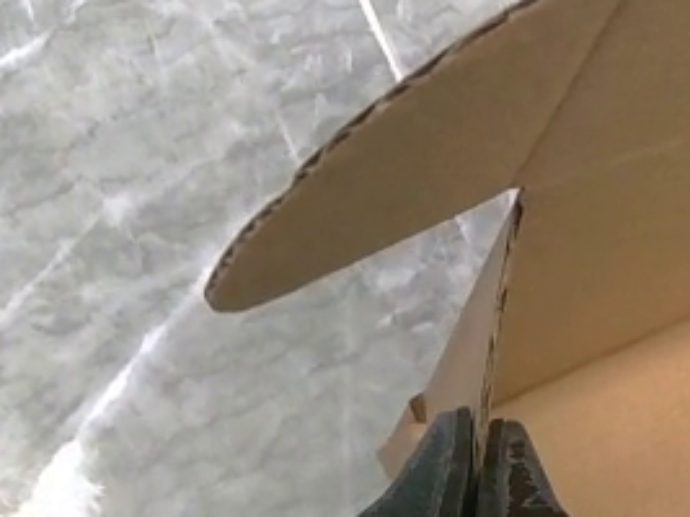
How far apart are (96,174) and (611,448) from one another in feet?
0.472

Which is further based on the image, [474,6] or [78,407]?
[474,6]

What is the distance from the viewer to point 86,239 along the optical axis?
25.3cm

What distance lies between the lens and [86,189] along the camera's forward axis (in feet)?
0.843

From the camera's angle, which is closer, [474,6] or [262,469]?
[262,469]

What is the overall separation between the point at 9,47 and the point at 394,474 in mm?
139

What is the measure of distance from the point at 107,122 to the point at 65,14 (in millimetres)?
31

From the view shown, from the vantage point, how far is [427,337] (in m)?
0.261

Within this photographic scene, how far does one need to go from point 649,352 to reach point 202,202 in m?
0.121

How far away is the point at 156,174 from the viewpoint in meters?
0.262

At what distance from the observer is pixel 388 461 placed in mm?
246

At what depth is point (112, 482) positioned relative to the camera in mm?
236

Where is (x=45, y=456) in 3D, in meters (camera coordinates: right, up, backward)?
(-0.065, -0.044, -0.235)

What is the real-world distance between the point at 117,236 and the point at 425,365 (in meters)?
0.081

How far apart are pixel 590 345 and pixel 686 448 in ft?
0.153

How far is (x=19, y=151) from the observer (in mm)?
257

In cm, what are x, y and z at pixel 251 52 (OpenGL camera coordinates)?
(-2.3, 5.4, -27.8)

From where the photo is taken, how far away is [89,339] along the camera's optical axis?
0.246 m

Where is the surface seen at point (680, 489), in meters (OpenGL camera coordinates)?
(0.087, -0.060, -0.251)

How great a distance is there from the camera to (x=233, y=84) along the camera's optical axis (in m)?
0.274
